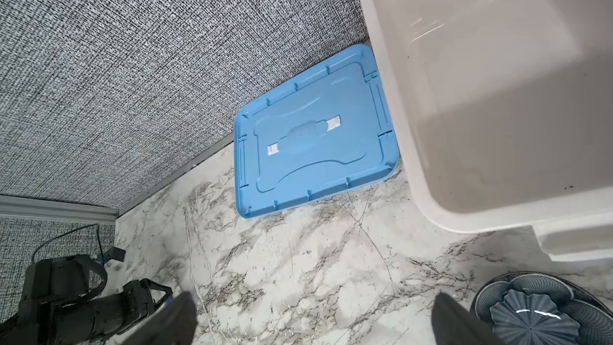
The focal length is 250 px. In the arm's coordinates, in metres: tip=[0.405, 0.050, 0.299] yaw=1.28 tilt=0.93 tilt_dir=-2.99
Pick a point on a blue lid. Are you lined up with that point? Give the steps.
Blue lid: at (316, 146)
Going straight down, the gripper lands at: (417, 274)
Gap right in the image ~ -0.145 m
Gap up in the image ~ 0.203 m
Image right, in the arm's axes = (cos(yaw), sin(yaw)) = (cos(1.28), sin(1.28)) = (0.287, 0.958)
Image up, in the arm's axes = (-sin(yaw), cos(yaw)) = (-0.958, 0.287)
Move = gap right * image right + gap up * image up = -0.145 * (0.287, 0.958) + 0.203 * (-0.958, 0.287) = (-0.236, -0.081) m
New position = tip + move = (0.405, 0.050) + (-0.236, -0.081) = (0.169, -0.031) m
Length of the move = sqrt((-0.236)**2 + (-0.081)**2) = 0.250 m
Lined up (within 0.02 m)? 0.250 >= 0.02, so no
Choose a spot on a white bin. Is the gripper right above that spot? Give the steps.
White bin: at (526, 50)
Going straight down, the gripper lands at: (417, 274)
Gap right in the image ~ 0.174 m
Gap up in the image ~ 0.261 m
Image right, in the arm's axes = (cos(yaw), sin(yaw)) = (cos(1.28), sin(1.28)) = (0.287, 0.958)
Image up, in the arm's axes = (-sin(yaw), cos(yaw)) = (-0.958, 0.287)
Move = gap right * image right + gap up * image up = 0.174 * (0.287, 0.958) + 0.261 * (-0.958, 0.287) = (-0.200, 0.242) m
New position = tip + move = (0.405, 0.050) + (-0.200, 0.242) = (0.205, 0.292) m
Length of the move = sqrt((-0.200)**2 + 0.242**2) = 0.314 m
Lined up (within 0.02 m)? 0.314 >= 0.02, so no
